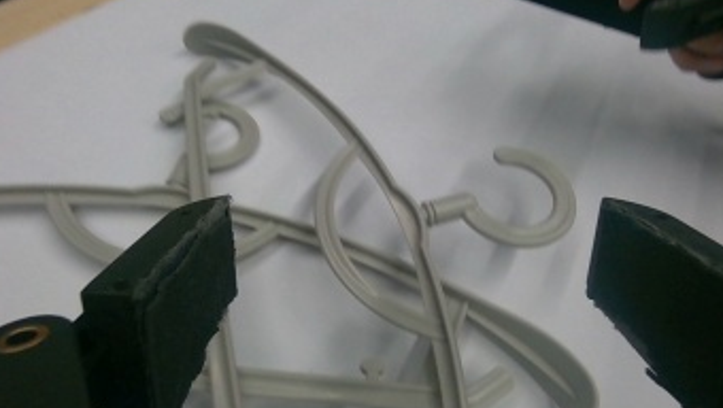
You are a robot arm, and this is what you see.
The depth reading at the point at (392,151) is 0.304 m.
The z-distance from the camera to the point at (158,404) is 0.068 m.
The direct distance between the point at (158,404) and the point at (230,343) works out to 0.125 m.
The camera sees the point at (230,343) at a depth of 0.187 m.
